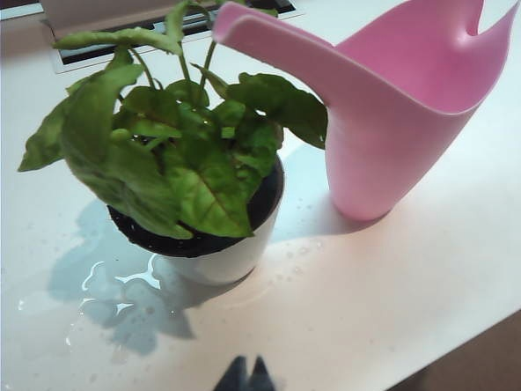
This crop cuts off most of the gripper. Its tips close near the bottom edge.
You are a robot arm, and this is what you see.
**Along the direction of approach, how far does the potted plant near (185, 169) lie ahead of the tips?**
14.0 centimetres

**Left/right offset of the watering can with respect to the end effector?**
right 6.3 centimetres

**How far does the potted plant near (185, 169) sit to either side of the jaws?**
left 5.0 centimetres

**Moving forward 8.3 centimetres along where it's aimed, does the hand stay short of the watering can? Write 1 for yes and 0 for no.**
1

